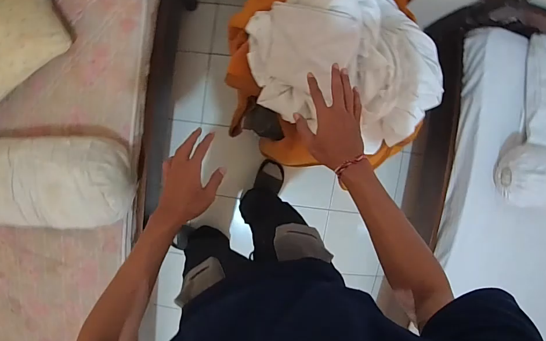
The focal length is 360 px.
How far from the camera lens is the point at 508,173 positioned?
3.014ft

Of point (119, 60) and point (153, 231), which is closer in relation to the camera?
point (153, 231)

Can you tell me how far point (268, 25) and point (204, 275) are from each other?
2.025 feet

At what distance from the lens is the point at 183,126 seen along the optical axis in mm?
1518

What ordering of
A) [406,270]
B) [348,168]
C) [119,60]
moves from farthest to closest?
[119,60] > [348,168] > [406,270]

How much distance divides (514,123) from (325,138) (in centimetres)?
84.8

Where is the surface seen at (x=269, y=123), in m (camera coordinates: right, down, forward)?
(-0.009, -0.137, 1.037)

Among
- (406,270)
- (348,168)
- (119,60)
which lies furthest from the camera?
(119,60)

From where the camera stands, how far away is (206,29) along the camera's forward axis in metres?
1.418

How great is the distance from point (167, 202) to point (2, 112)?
88.1 centimetres

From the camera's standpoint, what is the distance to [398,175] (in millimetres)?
1547

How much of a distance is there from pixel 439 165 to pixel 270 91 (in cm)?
67.3

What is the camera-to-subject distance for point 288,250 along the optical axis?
692 mm

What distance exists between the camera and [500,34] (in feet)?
3.179

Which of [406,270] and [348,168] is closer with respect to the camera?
[406,270]

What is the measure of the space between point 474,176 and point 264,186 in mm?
897

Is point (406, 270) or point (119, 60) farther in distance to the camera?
point (119, 60)

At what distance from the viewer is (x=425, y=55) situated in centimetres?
89.3

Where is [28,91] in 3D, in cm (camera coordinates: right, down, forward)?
(-79.2, -25.0, 94.3)

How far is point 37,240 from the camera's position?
1.017 m

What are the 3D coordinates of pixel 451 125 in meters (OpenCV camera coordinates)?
(0.619, -0.146, 1.120)

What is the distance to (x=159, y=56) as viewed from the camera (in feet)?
3.434

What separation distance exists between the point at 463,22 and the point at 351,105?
2.655ft
